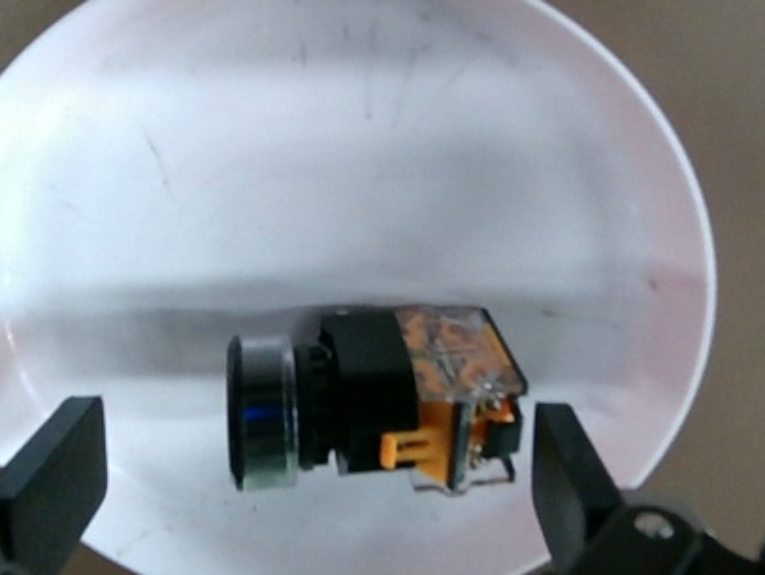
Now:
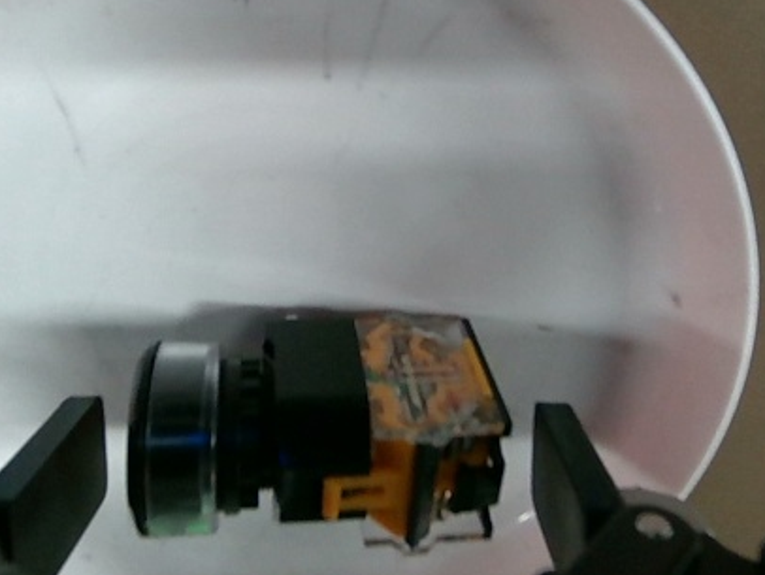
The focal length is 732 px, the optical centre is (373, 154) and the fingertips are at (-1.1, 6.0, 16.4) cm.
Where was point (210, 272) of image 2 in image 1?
[274, 276]
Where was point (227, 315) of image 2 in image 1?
[288, 313]
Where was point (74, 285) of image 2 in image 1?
[160, 293]
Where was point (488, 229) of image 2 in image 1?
[499, 231]
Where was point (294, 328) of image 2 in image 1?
[347, 322]
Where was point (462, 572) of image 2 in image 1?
[491, 513]
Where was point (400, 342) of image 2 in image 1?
[433, 328]
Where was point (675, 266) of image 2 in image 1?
[649, 258]
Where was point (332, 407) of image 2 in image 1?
[385, 378]
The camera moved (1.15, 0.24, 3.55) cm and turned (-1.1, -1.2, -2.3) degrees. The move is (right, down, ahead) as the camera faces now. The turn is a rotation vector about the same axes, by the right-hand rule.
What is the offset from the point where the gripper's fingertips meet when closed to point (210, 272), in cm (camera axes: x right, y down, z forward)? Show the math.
Match in image 1: (274, 276)
Lens distortion: small
Without the rotation = (274, 276) rotated by (1.1, 1.2, 2.3) degrees = (285, 258)
Shift in x = 285 - 210 = 75 px
Pixels from centre = 285 - 373 = -88 px
Depth = (focal length * move right - pixels from centre * move ahead) / shift = (732 * 1.15 - (-88) * 3.55) / 75 = (841.8 - (-312.4)) / 75 = 1154.2 / 75 = 15.4 cm
Right of the camera = (x - centre x) * depth / focal length = (210 - 373) * 15.4 / 732 = -3.4 cm
Down from the camera = (y - centre y) * depth / focal length = (272 - 154) * 15.4 / 732 = 2.5 cm
Offset = (right, down, depth) - fingertips = (-3.4, 2.5, 15.4) - (-1.1, 6.0, 16.4) = (-2.3, -3.5, -1.0) cm
If I closed now, would that point be between the fingertips? no
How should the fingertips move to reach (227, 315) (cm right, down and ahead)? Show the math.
Match in image 1: (288, 313)
Lens distortion: small
Without the rotation = (288, 313) rotated by (1.1, 1.2, 2.3) degrees = (298, 295)
Shift in x = 298 - 227 = 71 px
Pixels from centre = 298 - 373 = -75 px
Depth = (focal length * move right - pixels from centre * move ahead) / shift = (732 * 1.15 - (-75) * 3.55) / 71 = (841.8 - (-266.25)) / 71 = 1108.05 / 71 = 15.6 cm
Right of the camera = (x - centre x) * depth / focal length = (227 - 373) * 15.6 / 732 = -3.1 cm
Down from the camera = (y - centre y) * depth / focal length = (315 - 154) * 15.6 / 732 = 3.4 cm
Offset = (right, down, depth) - fingertips = (-3.1, 3.4, 15.6) - (-1.1, 6.0, 16.4) = (-2.0, -2.6, -0.8) cm
If I closed now, would that point be between the fingertips? no
